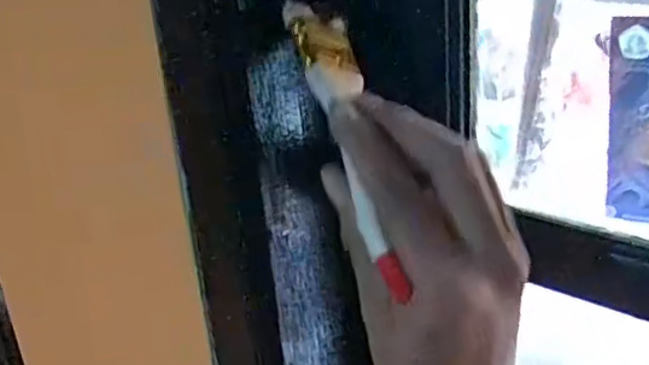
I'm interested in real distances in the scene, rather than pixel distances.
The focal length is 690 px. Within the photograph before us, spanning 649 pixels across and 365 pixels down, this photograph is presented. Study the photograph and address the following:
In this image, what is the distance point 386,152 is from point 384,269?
4.5cm

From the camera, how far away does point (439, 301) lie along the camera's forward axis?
0.801ft

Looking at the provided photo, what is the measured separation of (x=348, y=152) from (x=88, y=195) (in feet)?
2.28

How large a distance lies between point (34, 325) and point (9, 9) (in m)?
0.38

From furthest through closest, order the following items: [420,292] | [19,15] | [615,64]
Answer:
[19,15] > [615,64] > [420,292]

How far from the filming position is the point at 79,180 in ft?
2.89

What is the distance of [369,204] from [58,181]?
699 mm

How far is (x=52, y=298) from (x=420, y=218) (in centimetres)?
72.3

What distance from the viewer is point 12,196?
83.5 cm

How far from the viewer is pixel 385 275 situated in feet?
0.84

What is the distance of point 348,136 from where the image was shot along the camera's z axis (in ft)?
0.88

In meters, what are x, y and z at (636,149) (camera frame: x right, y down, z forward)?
(0.130, -0.014, 0.286)

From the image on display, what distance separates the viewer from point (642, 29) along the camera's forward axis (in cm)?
26.7

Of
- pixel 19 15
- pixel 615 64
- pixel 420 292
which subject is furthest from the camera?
pixel 19 15

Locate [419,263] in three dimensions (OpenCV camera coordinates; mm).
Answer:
(34, 29, 246)

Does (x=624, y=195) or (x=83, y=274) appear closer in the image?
(x=624, y=195)

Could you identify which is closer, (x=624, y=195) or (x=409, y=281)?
(x=409, y=281)

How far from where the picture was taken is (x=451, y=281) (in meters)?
0.24

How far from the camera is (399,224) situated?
0.25 metres

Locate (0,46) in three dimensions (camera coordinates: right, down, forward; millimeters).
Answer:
(-377, -159, 805)

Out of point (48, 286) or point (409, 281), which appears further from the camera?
point (48, 286)

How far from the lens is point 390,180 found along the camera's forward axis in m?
0.26

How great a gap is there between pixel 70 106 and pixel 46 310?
0.25 meters
